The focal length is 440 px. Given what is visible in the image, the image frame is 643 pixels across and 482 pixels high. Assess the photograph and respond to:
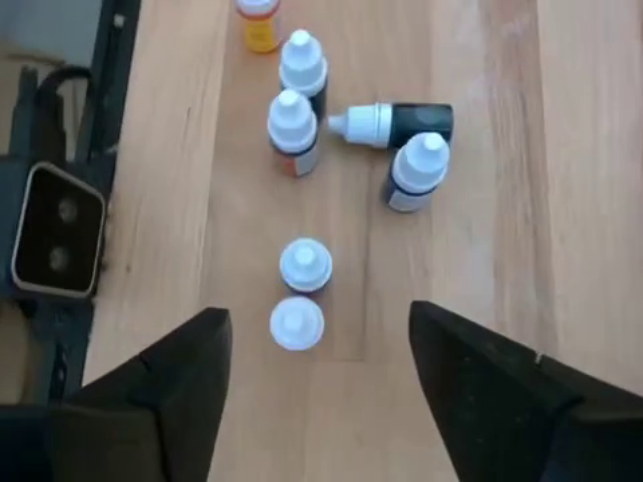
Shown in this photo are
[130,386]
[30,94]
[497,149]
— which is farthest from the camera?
[497,149]

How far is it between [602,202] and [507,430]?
0.145 m

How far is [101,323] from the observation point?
170mm

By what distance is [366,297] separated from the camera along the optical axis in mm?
174

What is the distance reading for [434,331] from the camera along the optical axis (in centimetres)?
9.5

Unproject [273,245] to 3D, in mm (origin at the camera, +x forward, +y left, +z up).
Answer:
(178, 20, -2)

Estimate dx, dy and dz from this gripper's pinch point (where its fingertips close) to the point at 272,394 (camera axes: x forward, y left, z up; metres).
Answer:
(0.056, 0.019, -0.040)

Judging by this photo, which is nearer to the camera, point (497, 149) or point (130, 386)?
point (130, 386)

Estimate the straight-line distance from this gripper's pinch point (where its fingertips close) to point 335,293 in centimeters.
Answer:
6.5

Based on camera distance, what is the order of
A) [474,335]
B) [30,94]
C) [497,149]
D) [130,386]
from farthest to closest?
1. [497,149]
2. [30,94]
3. [474,335]
4. [130,386]

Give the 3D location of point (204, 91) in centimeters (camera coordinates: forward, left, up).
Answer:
(19.3, 5.4, 6.8)

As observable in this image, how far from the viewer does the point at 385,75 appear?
0.195 metres

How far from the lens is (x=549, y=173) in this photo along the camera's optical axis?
0.609 ft

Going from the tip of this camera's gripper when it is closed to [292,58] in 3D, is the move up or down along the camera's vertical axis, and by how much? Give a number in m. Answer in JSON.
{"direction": "up", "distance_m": 0.083}

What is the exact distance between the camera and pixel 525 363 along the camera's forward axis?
7.5 centimetres

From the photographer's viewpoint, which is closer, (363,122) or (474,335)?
(474,335)

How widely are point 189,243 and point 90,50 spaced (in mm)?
115

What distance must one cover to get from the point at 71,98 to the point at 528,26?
0.210 meters

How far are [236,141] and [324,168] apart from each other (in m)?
0.041

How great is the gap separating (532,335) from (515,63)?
0.380 ft

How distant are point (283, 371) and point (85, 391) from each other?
0.371 ft

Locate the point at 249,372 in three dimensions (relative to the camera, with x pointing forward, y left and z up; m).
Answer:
(0.167, 0.028, -0.052)

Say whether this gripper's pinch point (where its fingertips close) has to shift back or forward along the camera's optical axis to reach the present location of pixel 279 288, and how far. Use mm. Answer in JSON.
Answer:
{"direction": "forward", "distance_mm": 65}

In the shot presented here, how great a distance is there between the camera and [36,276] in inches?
5.32

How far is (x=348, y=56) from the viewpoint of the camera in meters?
0.197

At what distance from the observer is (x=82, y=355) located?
167 millimetres

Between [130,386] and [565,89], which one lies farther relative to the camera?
[565,89]
